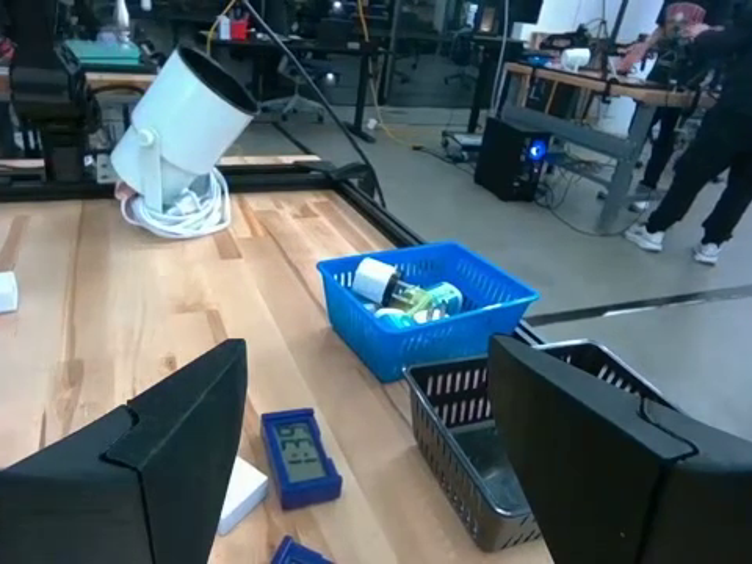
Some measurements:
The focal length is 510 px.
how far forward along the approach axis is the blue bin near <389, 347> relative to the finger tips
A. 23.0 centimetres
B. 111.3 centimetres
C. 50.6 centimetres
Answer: A
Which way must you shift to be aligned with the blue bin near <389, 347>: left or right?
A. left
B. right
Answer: B
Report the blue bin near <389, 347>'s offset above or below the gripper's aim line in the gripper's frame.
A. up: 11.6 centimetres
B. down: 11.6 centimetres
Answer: B
